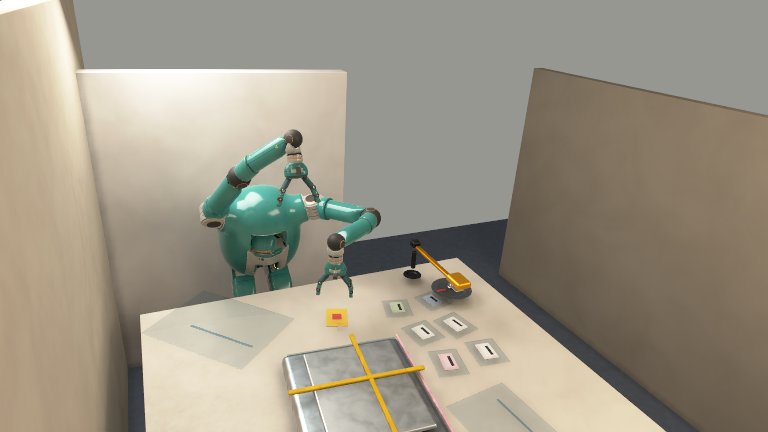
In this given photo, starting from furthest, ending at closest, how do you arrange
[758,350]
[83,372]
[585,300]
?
[585,300] > [758,350] > [83,372]

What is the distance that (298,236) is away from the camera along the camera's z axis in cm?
247.4

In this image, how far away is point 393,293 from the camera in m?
2.385

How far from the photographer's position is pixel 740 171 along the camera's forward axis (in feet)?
7.558

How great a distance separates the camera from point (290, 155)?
1880 mm

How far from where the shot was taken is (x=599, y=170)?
3.022 metres

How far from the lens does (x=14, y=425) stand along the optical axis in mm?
779

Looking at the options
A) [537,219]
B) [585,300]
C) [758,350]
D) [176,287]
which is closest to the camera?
[758,350]

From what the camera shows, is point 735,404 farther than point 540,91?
No

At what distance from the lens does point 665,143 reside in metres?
2.619

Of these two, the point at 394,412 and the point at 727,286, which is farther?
the point at 727,286

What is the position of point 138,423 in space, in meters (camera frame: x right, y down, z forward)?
(-1.197, 1.012, 2.468)

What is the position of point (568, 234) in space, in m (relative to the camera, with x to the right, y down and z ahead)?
(1.208, 0.121, 3.311)

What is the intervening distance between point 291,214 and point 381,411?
3.526 ft

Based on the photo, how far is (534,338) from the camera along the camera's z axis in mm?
2128

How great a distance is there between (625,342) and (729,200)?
1.056m

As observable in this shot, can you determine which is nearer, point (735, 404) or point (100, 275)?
point (100, 275)

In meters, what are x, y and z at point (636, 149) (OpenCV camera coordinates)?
(1.386, -0.365, 2.778)

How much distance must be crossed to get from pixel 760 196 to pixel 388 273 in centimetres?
171.6

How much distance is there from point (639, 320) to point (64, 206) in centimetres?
284.9

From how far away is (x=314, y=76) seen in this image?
103.14 inches

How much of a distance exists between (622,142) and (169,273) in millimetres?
2595

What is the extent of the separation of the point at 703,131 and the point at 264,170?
2197mm
